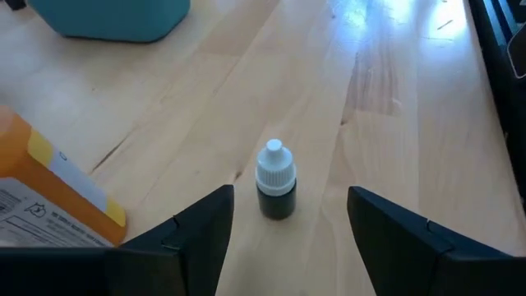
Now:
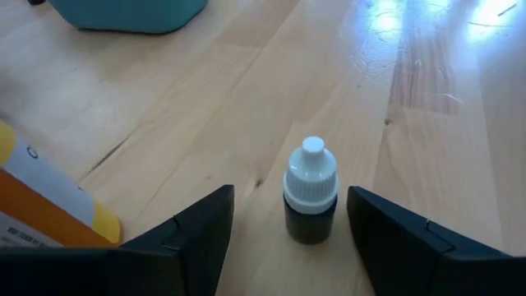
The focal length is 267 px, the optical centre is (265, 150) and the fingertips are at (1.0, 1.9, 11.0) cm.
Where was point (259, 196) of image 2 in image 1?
[238, 185]
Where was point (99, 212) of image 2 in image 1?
[110, 203]
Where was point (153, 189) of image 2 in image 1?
[151, 183]
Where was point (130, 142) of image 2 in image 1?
[127, 143]
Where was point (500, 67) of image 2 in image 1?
[434, 75]
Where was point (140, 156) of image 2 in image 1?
[138, 155]
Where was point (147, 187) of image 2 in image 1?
[145, 181]
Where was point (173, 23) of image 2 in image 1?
[157, 32]
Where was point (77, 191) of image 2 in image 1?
[94, 187]
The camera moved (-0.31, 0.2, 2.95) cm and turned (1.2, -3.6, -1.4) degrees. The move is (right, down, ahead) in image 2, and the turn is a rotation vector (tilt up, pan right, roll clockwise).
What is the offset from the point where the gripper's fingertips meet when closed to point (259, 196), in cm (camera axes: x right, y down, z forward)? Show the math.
Match in image 1: (238, 185)
Lens distortion: small
Corrected for the turn = (238, 185) rotated by (-1.2, 3.6, 1.4) degrees = (254, 190)
Disparity in y = 190 - 196 = -6 px, too small to triangulate
Depth ≈ 12.0 cm
Right of the camera = (x - centre x) × depth / focal length = (259 - 265) × 12.0 / 267 = -0.3 cm
Down from the camera = (y - centre y) × depth / focal length = (196 - 150) × 12.0 / 267 = 2.1 cm
From the fingertips = (right, down, depth) - fingertips = (-0.3, 2.1, 12.0) - (1.0, 1.9, 11.0) = (-1.3, 0.2, 1.0) cm
Between the fingers? maybe
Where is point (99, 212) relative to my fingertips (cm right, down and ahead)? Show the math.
Match in image 1: (110, 203)
Lens distortion: small
Corrected for the turn = (110, 203) rotated by (-1.2, 3.6, 1.4) degrees = (130, 203)
Disparity in x = 130 - 99 = 31 px
Pixels from centre = 130 - 265 = -135 px
Depth = (focal length × move right - pixels from centre × move ahead) / disparity = (267 × (-0.31) - (-135) × 2.95) / 31 = (-82.77 - (-398.25)) / 31 = 315.48 / 31 = 10.2 cm
Right of the camera = (x - centre x) × depth / focal length = (99 - 265) × 10.2 / 267 = -6.3 cm
Down from the camera = (y - centre y) × depth / focal length = (212 - 150) × 10.2 / 267 = 2.4 cm
From the fingertips = (right, down, depth) - fingertips = (-6.3, 2.4, 10.2) - (1.0, 1.9, 11.0) = (-7.3, 0.5, -0.8) cm
Between the fingers? no
